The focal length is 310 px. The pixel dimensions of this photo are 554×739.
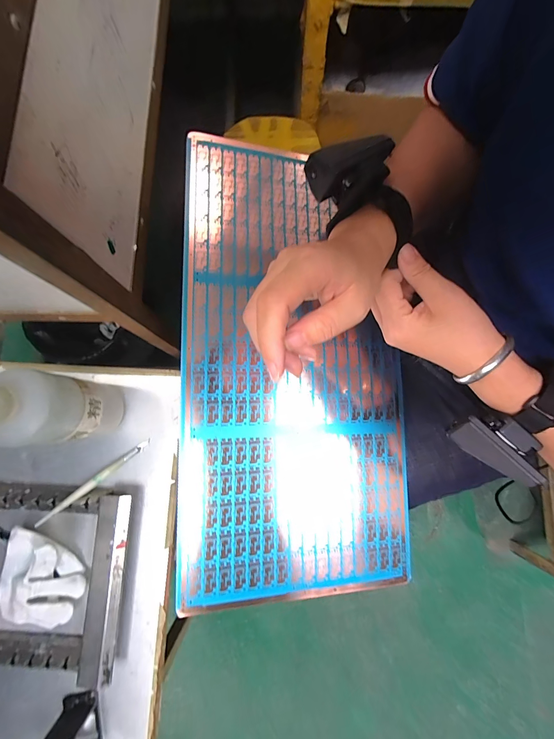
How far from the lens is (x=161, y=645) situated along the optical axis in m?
0.373

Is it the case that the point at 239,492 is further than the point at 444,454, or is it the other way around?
the point at 444,454

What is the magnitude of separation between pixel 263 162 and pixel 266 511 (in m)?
0.387

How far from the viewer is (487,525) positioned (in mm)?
854

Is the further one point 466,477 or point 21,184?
point 466,477

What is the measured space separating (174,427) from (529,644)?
1062mm

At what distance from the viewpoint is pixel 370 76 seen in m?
0.808

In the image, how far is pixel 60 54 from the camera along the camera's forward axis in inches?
8.45

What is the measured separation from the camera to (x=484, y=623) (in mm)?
816

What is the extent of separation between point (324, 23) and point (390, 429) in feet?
2.184

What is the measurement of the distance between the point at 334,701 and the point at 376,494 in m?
0.821

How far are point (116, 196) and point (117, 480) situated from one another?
32.8cm

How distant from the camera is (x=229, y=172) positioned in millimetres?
352

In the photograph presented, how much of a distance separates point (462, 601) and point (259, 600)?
82.8 cm

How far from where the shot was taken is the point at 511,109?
7.75 inches

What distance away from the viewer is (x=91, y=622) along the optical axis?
1.151 ft

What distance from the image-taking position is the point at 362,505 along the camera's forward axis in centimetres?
34.1

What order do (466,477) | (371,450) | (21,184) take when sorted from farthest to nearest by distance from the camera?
(466,477)
(371,450)
(21,184)

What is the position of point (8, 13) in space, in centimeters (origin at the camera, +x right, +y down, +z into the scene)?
(-14.9, -19.8, 17.5)

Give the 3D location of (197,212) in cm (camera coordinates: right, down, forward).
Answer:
(-8.5, -16.8, 33.6)

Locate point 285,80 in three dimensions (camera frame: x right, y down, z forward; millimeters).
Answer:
(24, -834, 908)

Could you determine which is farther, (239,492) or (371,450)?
(371,450)

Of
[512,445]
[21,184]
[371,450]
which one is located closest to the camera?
[21,184]
